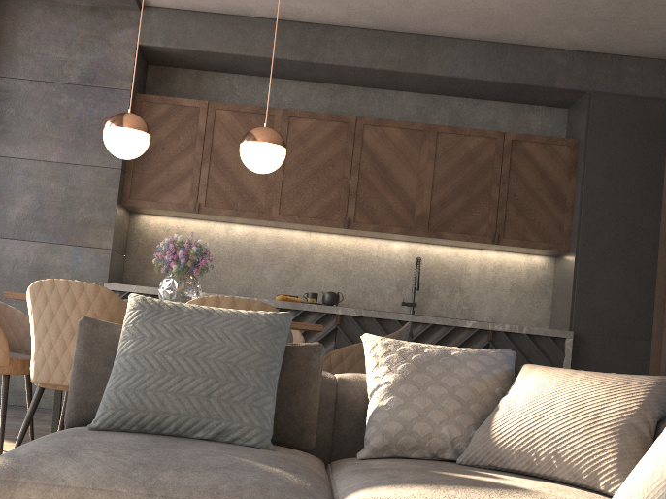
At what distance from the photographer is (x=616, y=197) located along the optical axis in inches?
253

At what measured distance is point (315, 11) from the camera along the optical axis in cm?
625

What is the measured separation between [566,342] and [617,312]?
0.47 metres

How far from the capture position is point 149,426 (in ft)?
7.77

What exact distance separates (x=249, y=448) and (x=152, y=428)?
281 mm

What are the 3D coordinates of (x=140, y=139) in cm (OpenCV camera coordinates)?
(-97, -55, 430)

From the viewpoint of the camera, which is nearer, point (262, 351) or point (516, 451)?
point (516, 451)

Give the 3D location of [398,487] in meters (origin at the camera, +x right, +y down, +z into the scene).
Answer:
(0.16, 0.57, 2.04)

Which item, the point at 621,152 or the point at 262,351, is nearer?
the point at 262,351

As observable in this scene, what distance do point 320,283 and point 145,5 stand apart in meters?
2.50

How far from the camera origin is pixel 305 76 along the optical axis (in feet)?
22.3

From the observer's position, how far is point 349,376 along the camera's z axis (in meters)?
2.83

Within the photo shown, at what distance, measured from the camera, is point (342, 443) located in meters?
2.73

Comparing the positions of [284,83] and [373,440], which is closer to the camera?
[373,440]

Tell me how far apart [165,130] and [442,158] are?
6.92 ft

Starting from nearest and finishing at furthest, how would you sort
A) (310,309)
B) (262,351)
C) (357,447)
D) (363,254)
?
(262,351), (357,447), (310,309), (363,254)

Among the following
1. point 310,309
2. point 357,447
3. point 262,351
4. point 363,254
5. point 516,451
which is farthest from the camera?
point 363,254

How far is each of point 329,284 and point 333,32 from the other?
1925mm

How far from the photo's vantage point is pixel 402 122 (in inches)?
259

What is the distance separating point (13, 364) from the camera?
401 centimetres

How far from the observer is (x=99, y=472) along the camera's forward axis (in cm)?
192

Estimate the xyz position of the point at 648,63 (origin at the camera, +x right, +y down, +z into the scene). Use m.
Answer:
(2.35, -1.39, 6.56)

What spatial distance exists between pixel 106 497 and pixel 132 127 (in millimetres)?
2711
